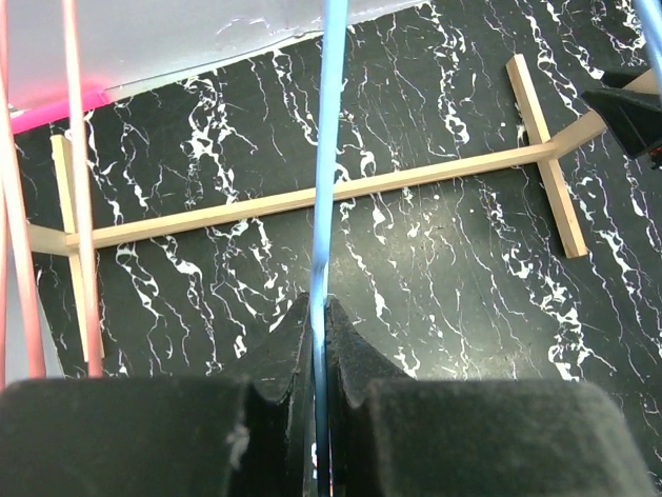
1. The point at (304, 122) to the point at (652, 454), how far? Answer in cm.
61
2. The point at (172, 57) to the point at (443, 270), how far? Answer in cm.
43
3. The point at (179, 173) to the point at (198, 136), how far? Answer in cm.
5
